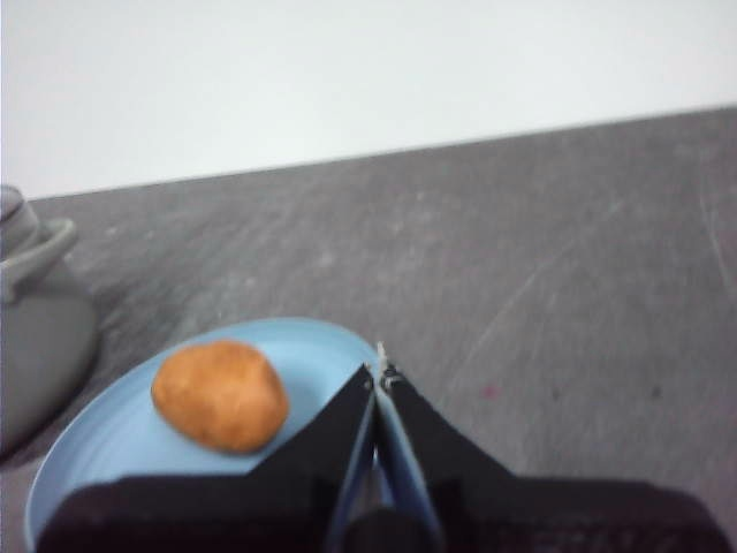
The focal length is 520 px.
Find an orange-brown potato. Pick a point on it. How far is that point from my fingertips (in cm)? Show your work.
Where the fingertips would meet: pixel (377, 375), depth ≈ 13.4 cm
Orange-brown potato: pixel (219, 391), depth ≈ 27.3 cm
Forward = object depth - fingertip depth = 27.3 - 13.4 = 13.9 cm
Right of the fingertips ≈ -8.3 cm
Down from the fingertips ≈ 3.5 cm
Straight-line distance = √(forward² + right² + down²) = √(13.9² + (-8.3)² + 3.5²) = 16.6 cm
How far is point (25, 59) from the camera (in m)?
0.80
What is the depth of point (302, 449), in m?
0.09
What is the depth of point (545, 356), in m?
0.33
